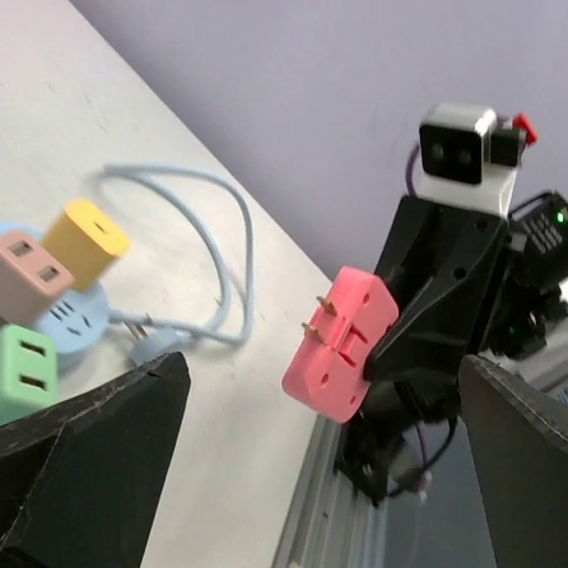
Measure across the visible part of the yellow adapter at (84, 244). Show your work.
Physical span ≈ 4.2 cm
Opposite edges: (58, 217), (107, 268)
Span in pixels = √((107 − 58)² + (268 − 217)²) = 71 px
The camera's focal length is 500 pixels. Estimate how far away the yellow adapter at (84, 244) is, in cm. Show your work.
Distance = focal length × physical span / span in pixels = 500 × 4.2 / 71 = 29.6 cm
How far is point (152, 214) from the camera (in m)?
0.503
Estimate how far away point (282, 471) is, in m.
0.423
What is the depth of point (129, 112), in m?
0.595
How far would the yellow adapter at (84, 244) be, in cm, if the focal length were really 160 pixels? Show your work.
Distance = focal length × physical span / span in pixels = 160 × 4.2 / 71 = 9.5 cm
